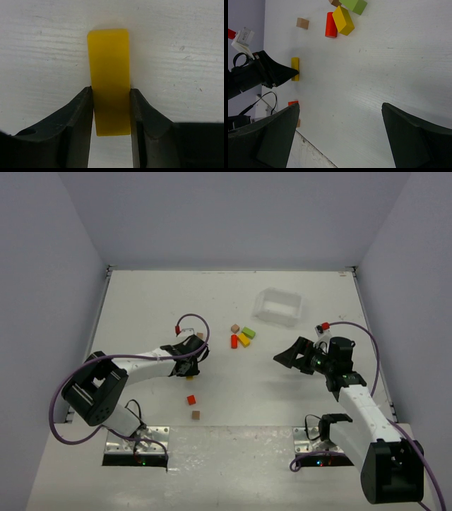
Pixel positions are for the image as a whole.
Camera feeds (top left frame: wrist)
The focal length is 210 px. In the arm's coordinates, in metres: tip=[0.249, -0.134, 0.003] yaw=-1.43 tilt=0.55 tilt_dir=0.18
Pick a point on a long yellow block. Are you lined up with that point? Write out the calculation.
Long yellow block: at (110, 77)
Spot straight below the gripper: (109, 103)
Gap right in the picture ≈ 0.001 m
Gap up in the picture ≈ 0.022 m
Picture right, in the arm's axes = (cos(yaw), sin(yaw)) = (cos(-1.43), sin(-1.43)) = (0.140, -0.990)
Picture up, in the arm's axes = (-sin(yaw), cos(yaw)) = (0.990, 0.140)
Move = gap right * picture right + gap up * picture up = 0.001 * (0.140, -0.990) + 0.022 * (0.990, 0.140) = (0.022, 0.002) m
Goal = tip + move = (0.249, -0.134) + (0.022, 0.002) = (0.271, -0.132) m
Length of the move = sqrt(0.022^2 + 0.002^2) = 0.022 m
Lined up (within 0.02 m)? 0.022 >= 0.02, so no
